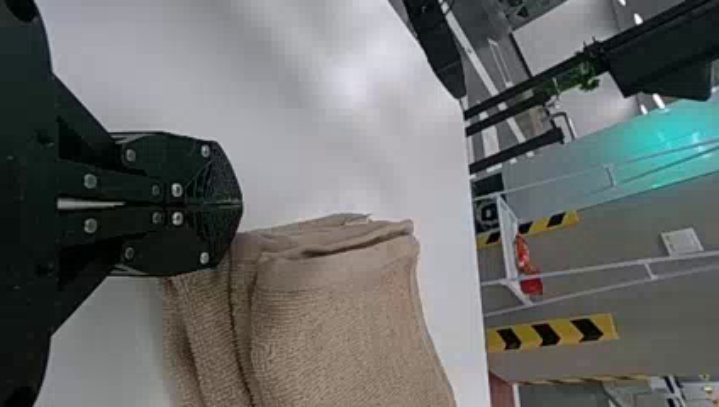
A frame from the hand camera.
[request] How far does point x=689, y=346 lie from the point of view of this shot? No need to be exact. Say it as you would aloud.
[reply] One hundred seventy centimetres
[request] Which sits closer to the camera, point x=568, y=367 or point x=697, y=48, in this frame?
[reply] Point x=697, y=48
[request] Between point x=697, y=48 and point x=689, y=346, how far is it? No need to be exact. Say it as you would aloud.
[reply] One hundred thirty-two centimetres
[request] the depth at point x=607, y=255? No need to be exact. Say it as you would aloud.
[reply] One hundred eighty-four centimetres
